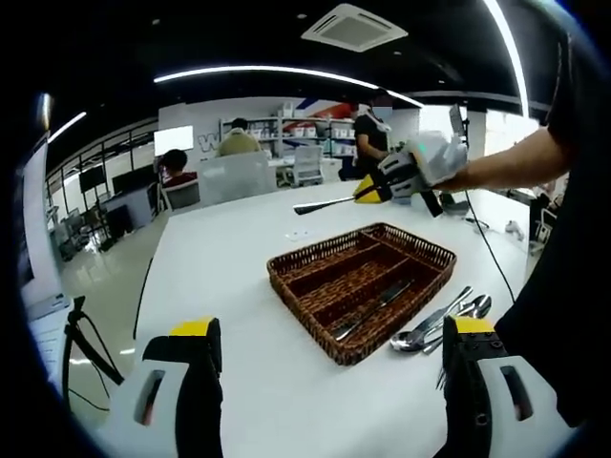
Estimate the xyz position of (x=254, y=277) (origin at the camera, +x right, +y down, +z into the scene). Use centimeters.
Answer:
(-15.3, 9.4, 41.9)

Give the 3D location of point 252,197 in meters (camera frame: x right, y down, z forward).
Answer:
(-0.400, -0.209, 1.064)

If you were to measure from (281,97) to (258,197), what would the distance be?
160.65 inches

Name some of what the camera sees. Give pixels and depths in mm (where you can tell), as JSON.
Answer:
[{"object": "cable", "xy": [492, 258]}, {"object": "white table", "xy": [220, 286], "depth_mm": 380}, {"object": "fork", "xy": [325, 204]}, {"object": "loose cutlery", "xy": [437, 321], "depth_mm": 288}, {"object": "brown wicker basket", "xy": [307, 263], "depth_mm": 457}]

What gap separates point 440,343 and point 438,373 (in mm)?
56

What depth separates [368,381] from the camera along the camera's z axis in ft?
0.686

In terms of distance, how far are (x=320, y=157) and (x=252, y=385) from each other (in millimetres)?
2732

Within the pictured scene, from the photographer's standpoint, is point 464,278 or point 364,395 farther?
point 464,278

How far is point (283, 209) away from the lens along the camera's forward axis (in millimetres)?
832

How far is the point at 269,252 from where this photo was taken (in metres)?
0.515

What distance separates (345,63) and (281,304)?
427.2 centimetres

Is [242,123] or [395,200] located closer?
[395,200]

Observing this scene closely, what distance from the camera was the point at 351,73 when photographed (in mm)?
3279

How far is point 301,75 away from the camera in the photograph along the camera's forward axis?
3267mm

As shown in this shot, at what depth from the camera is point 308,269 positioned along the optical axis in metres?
0.439

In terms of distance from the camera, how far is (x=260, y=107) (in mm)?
3694

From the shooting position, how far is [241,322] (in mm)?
300

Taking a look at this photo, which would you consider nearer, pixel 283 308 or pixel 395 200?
pixel 283 308
